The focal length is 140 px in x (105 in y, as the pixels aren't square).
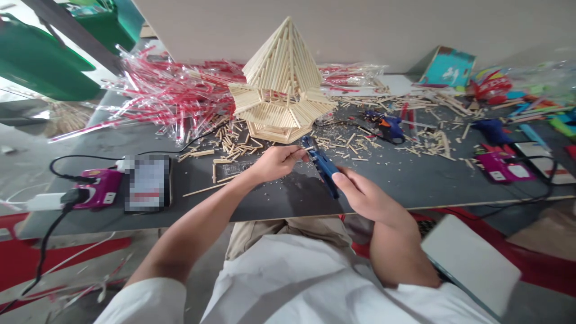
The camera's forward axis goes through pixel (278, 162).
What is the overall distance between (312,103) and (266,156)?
0.577 feet

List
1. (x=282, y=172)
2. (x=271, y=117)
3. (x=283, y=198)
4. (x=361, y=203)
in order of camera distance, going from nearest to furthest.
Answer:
(x=361, y=203), (x=282, y=172), (x=271, y=117), (x=283, y=198)

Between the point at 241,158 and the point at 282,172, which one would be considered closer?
the point at 282,172

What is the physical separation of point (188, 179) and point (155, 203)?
84 millimetres

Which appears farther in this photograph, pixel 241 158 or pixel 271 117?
pixel 241 158

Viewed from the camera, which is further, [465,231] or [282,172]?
[465,231]

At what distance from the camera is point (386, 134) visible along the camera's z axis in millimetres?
409

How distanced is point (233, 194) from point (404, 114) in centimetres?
57.6

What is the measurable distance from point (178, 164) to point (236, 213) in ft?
0.675

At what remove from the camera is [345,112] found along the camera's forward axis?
1.449 feet

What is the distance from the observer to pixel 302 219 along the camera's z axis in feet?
1.259

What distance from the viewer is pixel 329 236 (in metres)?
0.355

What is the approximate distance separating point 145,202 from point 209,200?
16.7 centimetres

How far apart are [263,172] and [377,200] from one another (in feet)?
0.580

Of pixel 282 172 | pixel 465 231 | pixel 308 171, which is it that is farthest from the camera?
pixel 465 231

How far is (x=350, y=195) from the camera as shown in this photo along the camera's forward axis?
208mm

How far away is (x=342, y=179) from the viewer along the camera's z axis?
0.727 feet

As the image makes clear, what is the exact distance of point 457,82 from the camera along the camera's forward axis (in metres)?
0.493

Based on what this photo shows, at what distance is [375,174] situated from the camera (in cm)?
35.1

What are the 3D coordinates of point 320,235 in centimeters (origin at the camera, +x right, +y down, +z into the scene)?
(10.6, 24.6, 35.9)

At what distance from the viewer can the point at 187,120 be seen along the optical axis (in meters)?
0.387

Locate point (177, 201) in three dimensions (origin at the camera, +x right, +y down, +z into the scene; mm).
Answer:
(-215, 112, 304)

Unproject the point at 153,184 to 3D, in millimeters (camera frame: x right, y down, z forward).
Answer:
(-263, 62, 298)
